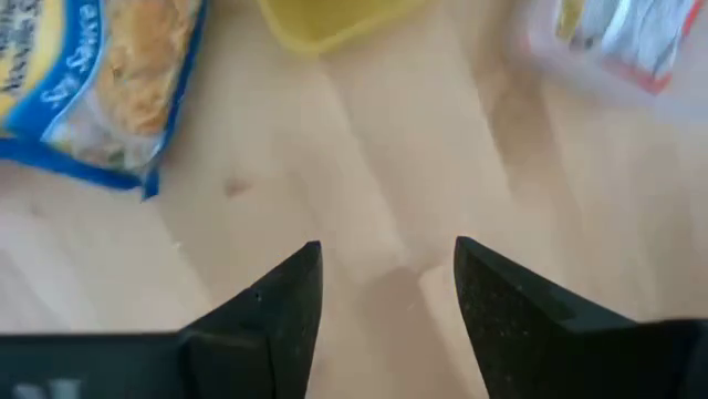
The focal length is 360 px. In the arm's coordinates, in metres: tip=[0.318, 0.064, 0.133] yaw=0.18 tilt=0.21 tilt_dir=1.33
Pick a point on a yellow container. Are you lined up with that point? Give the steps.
Yellow container: pixel (313, 23)
Where the gripper would land: (352, 193)
Offset right in the picture ~ -0.025 m
Offset up in the picture ~ 0.109 m
Picture right, in the arm's axes = (cos(yaw), sin(yaw)) = (cos(0.18), sin(0.18)) = (0.984, 0.179)
Picture up, in the arm's axes = (-sin(yaw), cos(yaw)) = (-0.179, 0.984)
Move = offset right * picture right + offset up * picture up = -0.025 * (0.984, 0.179) + 0.109 * (-0.179, 0.984) = (-0.044, 0.103) m
Goal = tip + move = (0.318, 0.064) + (-0.044, 0.103) = (0.274, 0.167) m
Distance to move = sqrt((-0.044)**2 + 0.103**2) = 0.112 m
Lined up (within 0.02 m)? 0.112 >= 0.02, so no
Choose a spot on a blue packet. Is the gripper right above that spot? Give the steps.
Blue packet: pixel (96, 54)
Where the gripper would land: (352, 193)
Offset right in the picture ~ -0.136 m
Offset up in the picture ~ 0.080 m
Picture right, in the arm's axes = (cos(yaw), sin(yaw)) = (cos(0.18), sin(0.18)) = (0.984, 0.179)
Picture up, in the arm's axes = (-sin(yaw), cos(yaw)) = (-0.179, 0.984)
Move = offset right * picture right + offset up * picture up = -0.136 * (0.984, 0.179) + 0.080 * (-0.179, 0.984) = (-0.148, 0.054) m
Goal = tip + move = (0.318, 0.064) + (-0.148, 0.054) = (0.170, 0.118) m
Distance to move = sqrt((-0.148)**2 + 0.054**2) = 0.158 m
Lined up (within 0.02 m)? 0.158 >= 0.02, so no
